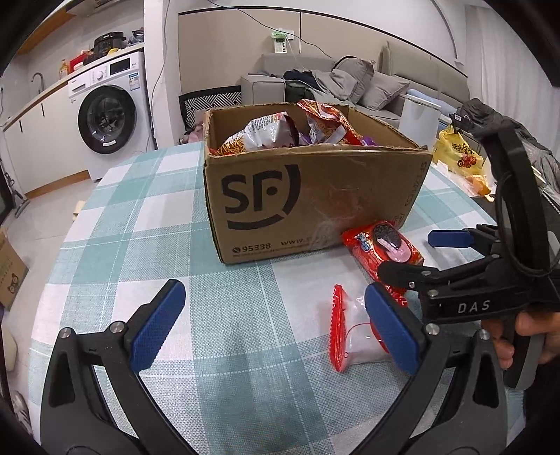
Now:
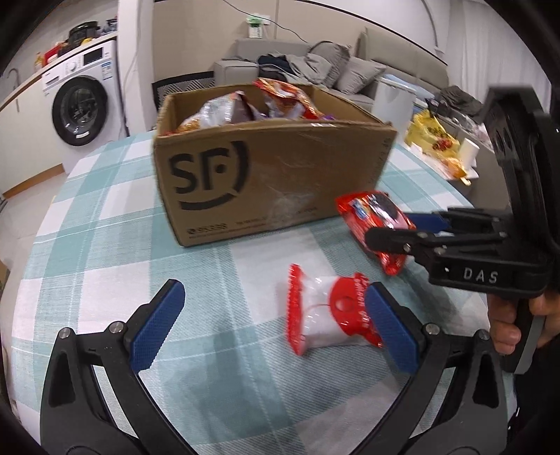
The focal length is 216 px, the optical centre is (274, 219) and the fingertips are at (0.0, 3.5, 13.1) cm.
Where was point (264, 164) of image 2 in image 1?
[313, 187]
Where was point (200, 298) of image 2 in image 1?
[242, 316]
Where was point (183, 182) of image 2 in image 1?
[233, 202]
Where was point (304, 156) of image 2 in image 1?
[350, 180]
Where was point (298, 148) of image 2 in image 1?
[344, 172]
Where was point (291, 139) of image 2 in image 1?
[339, 164]
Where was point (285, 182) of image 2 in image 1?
[330, 205]
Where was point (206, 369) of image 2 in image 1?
[248, 384]
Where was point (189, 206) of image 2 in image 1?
[237, 225]
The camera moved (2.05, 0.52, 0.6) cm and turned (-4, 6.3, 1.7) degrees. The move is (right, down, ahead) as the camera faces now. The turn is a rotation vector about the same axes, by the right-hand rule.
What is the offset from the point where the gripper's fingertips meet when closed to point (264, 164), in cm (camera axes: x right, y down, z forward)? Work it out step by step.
In image 1: (313, 187)
Lens distortion: small
With the camera's turn undone = (313, 187) rotated by (4, -6.3, -1.7) degrees = (288, 171)
Disparity in x = 288 − 264 = 24 px
Pixels from centre = 288 − 274 = 14 px
Depth = (focal length × move right − pixels from centre × move ahead) / disparity = (216 × 2.05 − 14 × 0.6) / 24 = (442.8 − 8.4) / 24 = 434.4 / 24 = 18.1 cm
Right of the camera = (x − centre x) × depth / focal length = (264 − 274) × 18.1 / 216 = -0.8 cm
Down from the camera = (y − centre y) × depth / focal length = (164 − 219) × 18.1 / 216 = -4.6 cm
Offset = (right, down, depth) − fingertips = (-0.8, -4.6, 18.1) − (0.0, 3.5, 13.1) = (-0.8, -8.1, 5.0) cm
Between the fingers? no
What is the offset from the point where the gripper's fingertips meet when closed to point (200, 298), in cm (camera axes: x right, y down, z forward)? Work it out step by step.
In image 1: (242, 316)
Lens distortion: too large to triangulate
Depth ≈ 17.8 cm
Right of the camera ≈ -6.7 cm
Down from the camera ≈ 7.2 cm
Offset = (right, down, depth) − fingertips = (-6.7, 7.2, 17.8) − (0.0, 3.5, 13.1) = (-6.7, 3.7, 4.7) cm
Between the fingers? no
